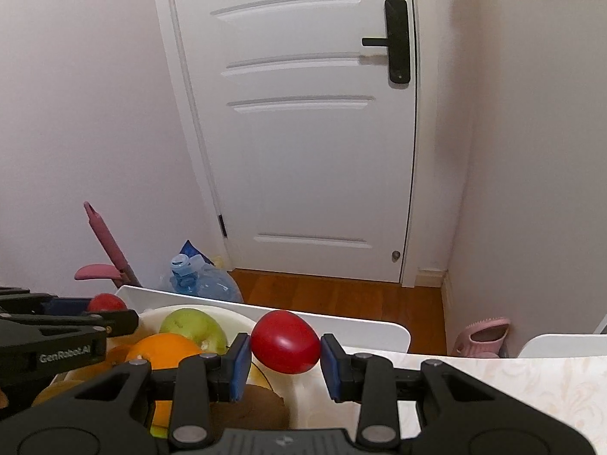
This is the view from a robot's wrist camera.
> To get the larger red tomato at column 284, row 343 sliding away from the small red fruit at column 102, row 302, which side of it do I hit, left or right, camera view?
left
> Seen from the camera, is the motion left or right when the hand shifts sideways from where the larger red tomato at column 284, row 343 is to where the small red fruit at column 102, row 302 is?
left
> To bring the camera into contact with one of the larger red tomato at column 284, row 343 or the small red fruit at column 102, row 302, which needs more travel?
the small red fruit
